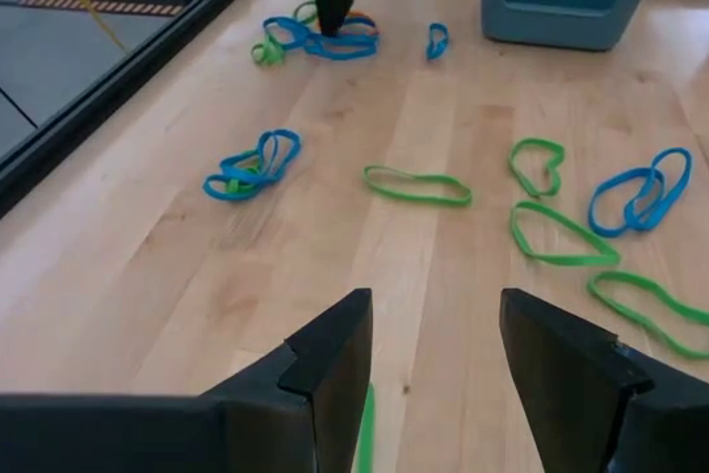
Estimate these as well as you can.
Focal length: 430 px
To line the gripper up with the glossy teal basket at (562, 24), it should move 14.4 cm to the right and 11.2 cm up.
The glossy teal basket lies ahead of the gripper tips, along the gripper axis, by 35.2 cm.
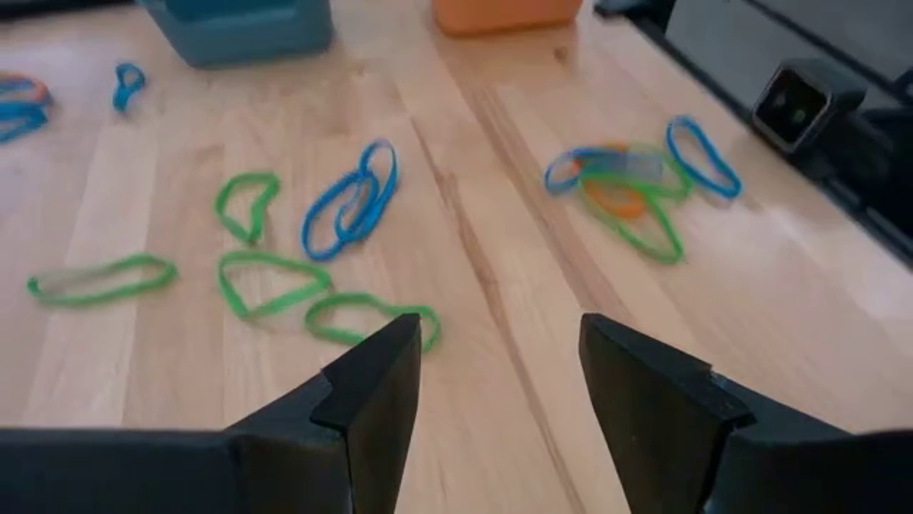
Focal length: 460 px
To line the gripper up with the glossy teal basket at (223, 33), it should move 21.1 cm to the left and 10.4 cm up.
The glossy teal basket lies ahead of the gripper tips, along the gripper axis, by 33.0 cm.
